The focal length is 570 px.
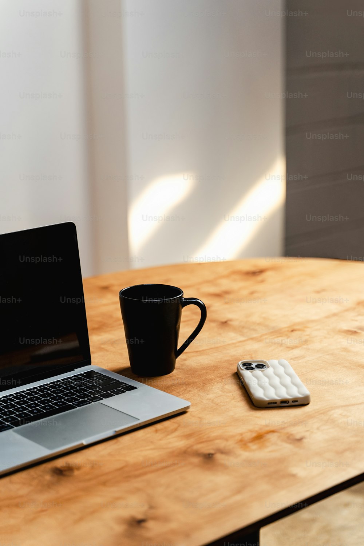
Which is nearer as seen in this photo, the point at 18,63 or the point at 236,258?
the point at 18,63

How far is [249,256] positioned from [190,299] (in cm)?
233

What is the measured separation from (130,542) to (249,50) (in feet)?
9.13

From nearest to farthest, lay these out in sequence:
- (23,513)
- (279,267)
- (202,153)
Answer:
1. (23,513)
2. (279,267)
3. (202,153)

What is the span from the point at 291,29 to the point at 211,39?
19.9 inches

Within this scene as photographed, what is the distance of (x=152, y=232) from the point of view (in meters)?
2.74

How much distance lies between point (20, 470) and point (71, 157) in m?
2.16

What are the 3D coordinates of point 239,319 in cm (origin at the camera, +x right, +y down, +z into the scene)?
(11, 9, 112)

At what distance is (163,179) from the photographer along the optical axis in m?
2.73

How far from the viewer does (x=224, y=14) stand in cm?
278

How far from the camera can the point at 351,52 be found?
8.94 feet

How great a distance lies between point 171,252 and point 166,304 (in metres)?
1.99

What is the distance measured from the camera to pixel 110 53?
8.34 feet

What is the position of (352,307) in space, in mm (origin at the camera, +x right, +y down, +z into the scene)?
(353, 72, 1178)

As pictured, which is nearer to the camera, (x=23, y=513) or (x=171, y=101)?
(x=23, y=513)

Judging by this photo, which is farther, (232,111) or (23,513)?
(232,111)

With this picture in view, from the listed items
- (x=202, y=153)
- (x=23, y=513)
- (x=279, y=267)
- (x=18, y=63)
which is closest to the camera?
(x=23, y=513)

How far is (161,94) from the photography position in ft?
8.65

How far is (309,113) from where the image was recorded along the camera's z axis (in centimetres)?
296

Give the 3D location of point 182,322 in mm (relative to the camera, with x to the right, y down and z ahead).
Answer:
(0, 95, 1099)

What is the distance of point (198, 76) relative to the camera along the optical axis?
274 centimetres

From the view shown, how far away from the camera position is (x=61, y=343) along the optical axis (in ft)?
2.81

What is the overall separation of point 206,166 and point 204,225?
0.96 ft
